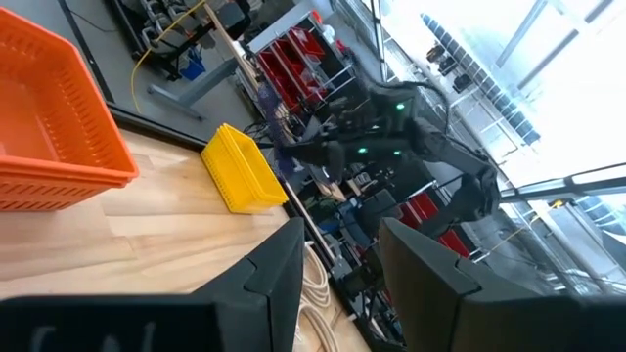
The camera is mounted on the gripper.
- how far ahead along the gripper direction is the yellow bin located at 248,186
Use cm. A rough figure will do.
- Approx. 38 cm.
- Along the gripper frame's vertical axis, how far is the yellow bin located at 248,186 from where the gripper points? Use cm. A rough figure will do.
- In the gripper frame, the vertical correction needed to align with the yellow bin located at 248,186 is 13 cm down.
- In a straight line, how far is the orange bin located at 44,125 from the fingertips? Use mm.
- About 314 mm.
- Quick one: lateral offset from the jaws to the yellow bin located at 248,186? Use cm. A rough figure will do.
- For the yellow bin located at 248,186: 12 cm to the left.
